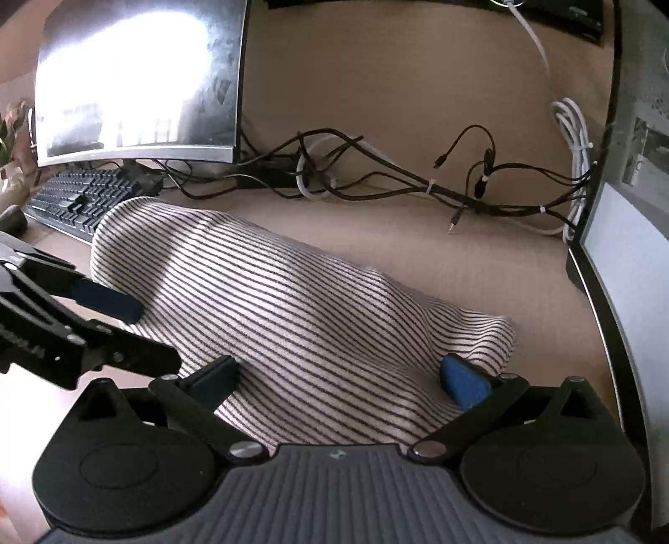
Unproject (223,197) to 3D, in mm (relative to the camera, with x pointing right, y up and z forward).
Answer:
(-164, 126, 412)

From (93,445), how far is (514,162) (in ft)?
1.435

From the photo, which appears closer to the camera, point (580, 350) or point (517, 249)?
point (580, 350)

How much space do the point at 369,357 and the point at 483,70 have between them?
0.371 m

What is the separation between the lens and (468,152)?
34.4 cm

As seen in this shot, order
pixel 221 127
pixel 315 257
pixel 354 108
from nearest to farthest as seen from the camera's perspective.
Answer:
1. pixel 315 257
2. pixel 221 127
3. pixel 354 108

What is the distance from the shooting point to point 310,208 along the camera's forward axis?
382 mm

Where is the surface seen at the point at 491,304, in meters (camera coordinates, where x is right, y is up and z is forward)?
(0.132, -0.016, 0.248)

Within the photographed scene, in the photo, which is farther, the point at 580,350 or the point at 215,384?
the point at 580,350

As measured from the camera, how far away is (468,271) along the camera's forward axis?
28.6cm

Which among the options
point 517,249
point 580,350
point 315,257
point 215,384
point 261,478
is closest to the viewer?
point 261,478

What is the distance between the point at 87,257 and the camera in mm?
285

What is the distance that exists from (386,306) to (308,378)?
48 mm

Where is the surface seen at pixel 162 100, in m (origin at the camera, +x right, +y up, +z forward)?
(-0.197, 0.207, 0.264)

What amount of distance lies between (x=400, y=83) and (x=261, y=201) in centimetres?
24.3

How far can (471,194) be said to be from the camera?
37.1 centimetres

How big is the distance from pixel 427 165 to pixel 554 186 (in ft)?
0.567

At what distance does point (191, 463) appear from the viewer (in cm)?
4.8

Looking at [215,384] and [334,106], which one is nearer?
[215,384]

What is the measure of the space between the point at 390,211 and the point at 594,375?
11.48 inches

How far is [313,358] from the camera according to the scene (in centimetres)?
12.0

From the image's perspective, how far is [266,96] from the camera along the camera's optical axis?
427 millimetres

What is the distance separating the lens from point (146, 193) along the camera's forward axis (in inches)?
13.45
